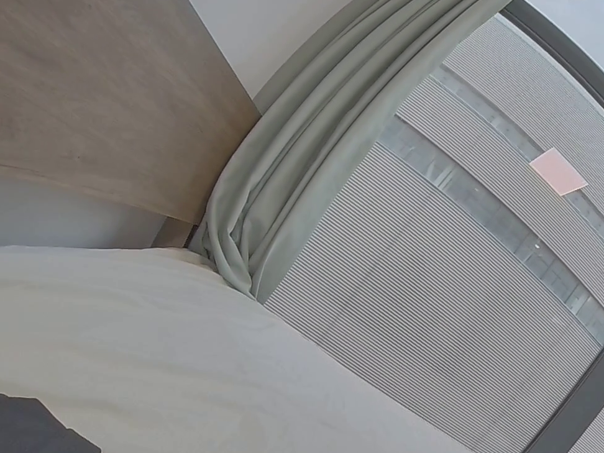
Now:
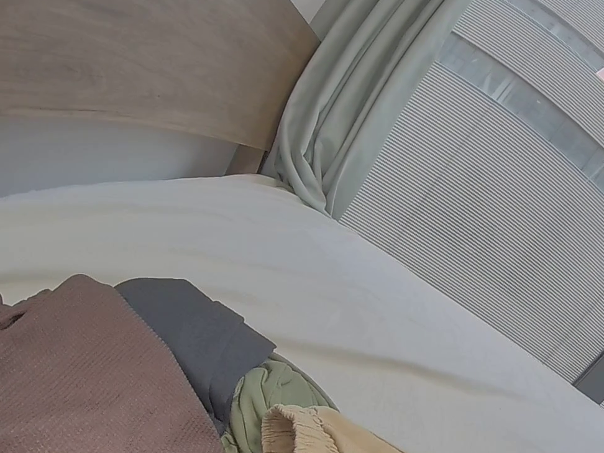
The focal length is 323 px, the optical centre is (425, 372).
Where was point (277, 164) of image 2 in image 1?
[204, 240]
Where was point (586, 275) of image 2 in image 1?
[518, 359]
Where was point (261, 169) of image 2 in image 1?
[188, 243]
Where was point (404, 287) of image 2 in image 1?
[325, 380]
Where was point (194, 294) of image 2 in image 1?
[45, 421]
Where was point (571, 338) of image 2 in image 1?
[506, 422]
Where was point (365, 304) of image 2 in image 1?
[272, 407]
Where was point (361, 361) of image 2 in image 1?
out of view
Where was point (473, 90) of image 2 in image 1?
[408, 176]
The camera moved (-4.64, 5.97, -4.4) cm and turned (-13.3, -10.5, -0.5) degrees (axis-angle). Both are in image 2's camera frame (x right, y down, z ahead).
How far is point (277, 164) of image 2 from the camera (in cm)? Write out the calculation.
In image 1: (204, 240)
Lens distortion: too large to triangulate
Estimated depth ≈ 84.8 cm
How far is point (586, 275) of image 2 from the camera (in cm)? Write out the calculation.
In image 1: (518, 359)
Lens distortion: too large to triangulate
Estimated depth ≈ 121.8 cm
